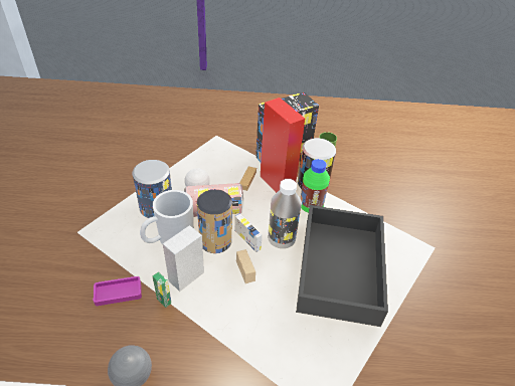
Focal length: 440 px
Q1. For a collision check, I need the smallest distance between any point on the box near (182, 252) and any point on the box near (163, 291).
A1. about 0.025 metres

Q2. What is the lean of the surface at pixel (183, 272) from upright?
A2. about 0 deg

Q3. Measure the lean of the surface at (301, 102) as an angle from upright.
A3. about 90 deg

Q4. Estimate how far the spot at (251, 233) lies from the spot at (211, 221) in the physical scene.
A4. about 0.096 metres

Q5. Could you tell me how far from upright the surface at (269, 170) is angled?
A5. about 0 deg

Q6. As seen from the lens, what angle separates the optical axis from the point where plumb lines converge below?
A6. about 46 deg

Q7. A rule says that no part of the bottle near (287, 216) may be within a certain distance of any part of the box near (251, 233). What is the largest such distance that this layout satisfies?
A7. about 0.025 metres

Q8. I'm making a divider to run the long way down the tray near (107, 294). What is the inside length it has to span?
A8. about 0.076 metres

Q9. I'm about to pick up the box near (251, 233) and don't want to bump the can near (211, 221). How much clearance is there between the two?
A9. about 0.016 metres

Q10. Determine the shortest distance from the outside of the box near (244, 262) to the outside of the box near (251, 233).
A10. about 0.026 metres

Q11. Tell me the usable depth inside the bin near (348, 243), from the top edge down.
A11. about 0.045 metres

